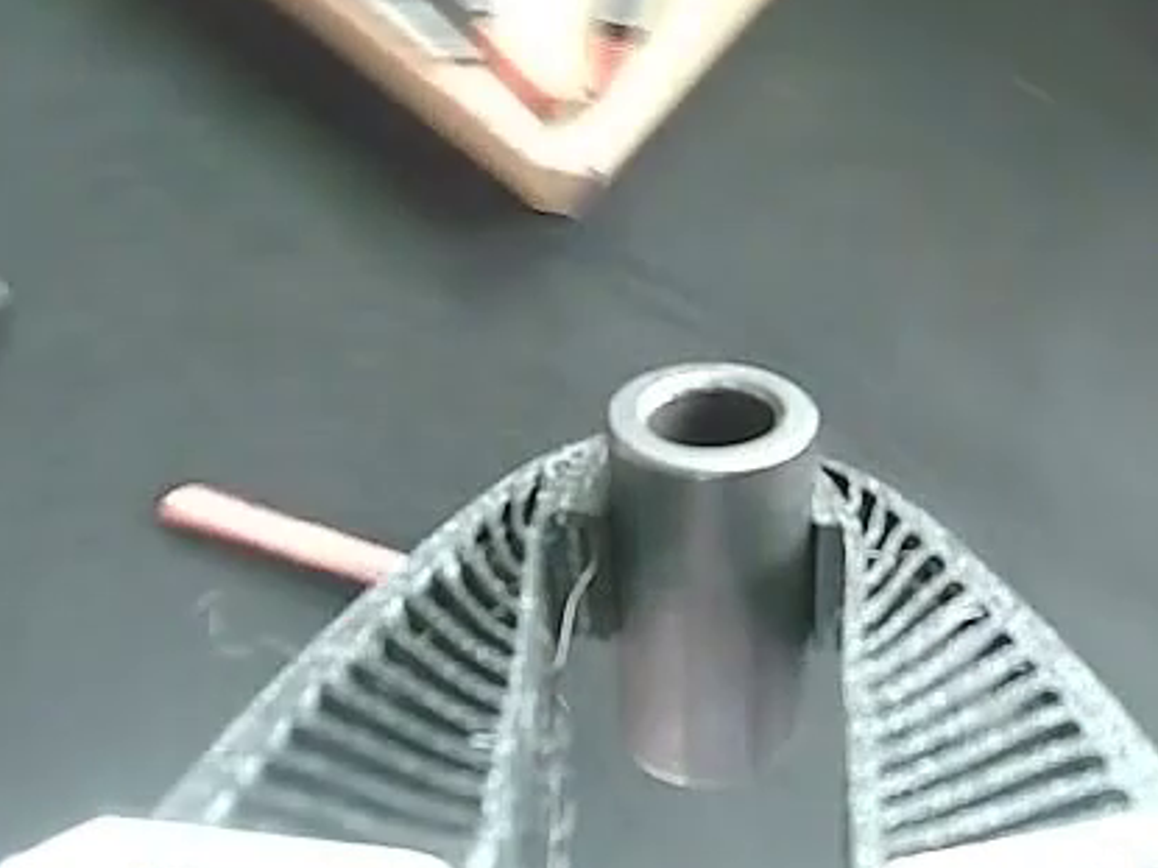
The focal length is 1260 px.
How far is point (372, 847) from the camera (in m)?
0.080
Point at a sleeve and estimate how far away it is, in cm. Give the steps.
Pixel: (712, 612)
Opposite edges: (705, 788), (721, 364)
Span in the image = sqrt((721 - 705)^2 + (788 - 364)^2) = 424 px
True span: about 4.4 cm
Distance = focal length * true span / span in the image = 1260 * 4.4 / 424 = 13.1 cm
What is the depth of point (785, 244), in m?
0.391
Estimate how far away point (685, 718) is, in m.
0.126
